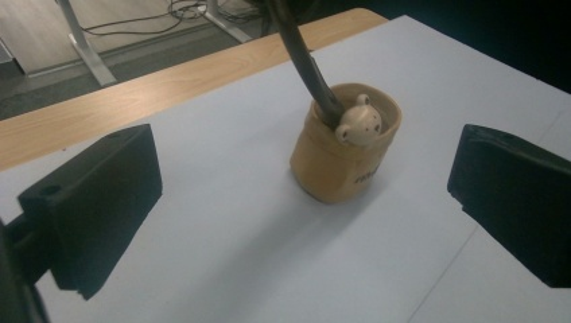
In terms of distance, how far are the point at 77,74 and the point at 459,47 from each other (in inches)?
59.16

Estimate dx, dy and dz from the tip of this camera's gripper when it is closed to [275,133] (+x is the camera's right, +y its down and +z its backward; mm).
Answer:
(-16, -25, -209)

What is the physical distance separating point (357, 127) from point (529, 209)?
0.129 m

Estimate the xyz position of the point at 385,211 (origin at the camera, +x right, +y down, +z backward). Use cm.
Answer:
(9.2, 4.6, -26.7)

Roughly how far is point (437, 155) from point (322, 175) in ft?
0.532

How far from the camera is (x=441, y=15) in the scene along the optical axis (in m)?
0.588

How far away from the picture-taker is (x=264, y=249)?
0.231 m

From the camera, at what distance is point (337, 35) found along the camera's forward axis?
1.705 ft

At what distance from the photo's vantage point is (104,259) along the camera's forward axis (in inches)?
2.56

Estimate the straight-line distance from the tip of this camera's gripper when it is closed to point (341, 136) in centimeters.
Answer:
9.1

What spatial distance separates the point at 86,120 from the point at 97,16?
5.672ft

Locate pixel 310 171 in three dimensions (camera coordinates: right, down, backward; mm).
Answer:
(21, 8, -247)

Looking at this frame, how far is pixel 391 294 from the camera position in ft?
0.722

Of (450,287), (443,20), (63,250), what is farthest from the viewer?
(443,20)

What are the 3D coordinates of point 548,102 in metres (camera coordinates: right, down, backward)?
(0.380, -0.085, -0.419)

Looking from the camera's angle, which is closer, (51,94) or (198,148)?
(198,148)

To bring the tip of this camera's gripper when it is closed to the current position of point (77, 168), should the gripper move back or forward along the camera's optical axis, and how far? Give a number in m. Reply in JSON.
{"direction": "back", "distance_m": 0.045}

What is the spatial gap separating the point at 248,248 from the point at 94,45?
65.92 inches

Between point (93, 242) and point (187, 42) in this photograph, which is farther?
point (187, 42)

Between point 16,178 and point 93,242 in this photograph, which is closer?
point 93,242

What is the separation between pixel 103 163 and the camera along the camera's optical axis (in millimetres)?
65

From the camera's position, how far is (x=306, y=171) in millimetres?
251

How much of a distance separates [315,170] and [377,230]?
0.078 metres

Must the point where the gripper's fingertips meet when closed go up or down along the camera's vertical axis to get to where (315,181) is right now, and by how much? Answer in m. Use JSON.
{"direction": "down", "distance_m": 0.021}

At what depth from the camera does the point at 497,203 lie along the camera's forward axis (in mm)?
74

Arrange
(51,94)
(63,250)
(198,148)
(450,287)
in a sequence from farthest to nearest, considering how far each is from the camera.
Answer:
(51,94) > (198,148) > (450,287) > (63,250)

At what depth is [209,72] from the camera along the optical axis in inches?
16.10
